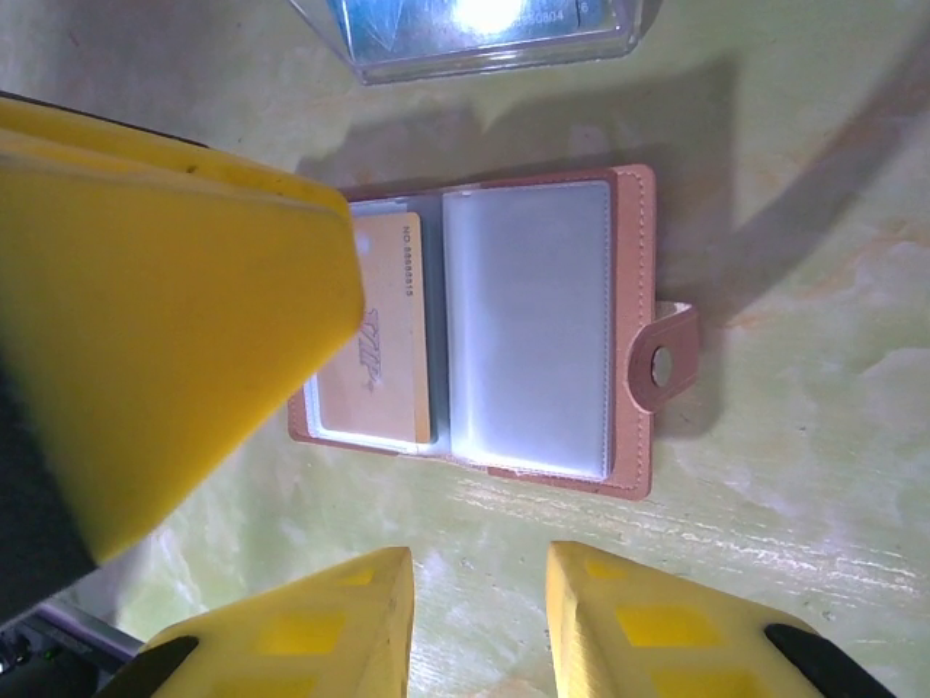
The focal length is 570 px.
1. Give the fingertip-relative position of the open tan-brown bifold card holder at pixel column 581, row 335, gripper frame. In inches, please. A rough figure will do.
Move 1 inch to the right, 0 inches up and 4 inches forward.
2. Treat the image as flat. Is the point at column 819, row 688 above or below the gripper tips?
The point at column 819, row 688 appears below the gripper tips in the image.
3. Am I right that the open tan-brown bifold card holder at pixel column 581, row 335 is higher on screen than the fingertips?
Yes.
